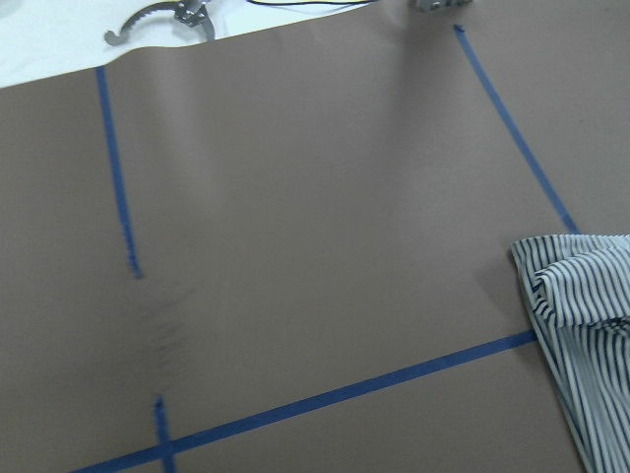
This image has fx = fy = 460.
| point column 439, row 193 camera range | 44.6 cm |
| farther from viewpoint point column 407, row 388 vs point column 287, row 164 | point column 287, row 164 |
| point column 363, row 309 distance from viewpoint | 41.3 cm |
